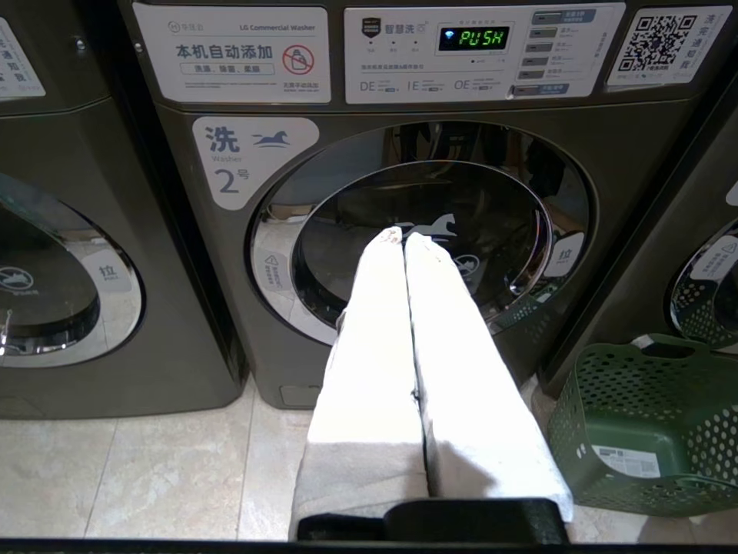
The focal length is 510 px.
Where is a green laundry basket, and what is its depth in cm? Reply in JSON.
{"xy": [671, 431], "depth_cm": 119.9}
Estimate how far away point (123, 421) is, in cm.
125.4
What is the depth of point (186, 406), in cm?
121.8
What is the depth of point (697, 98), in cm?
60.9
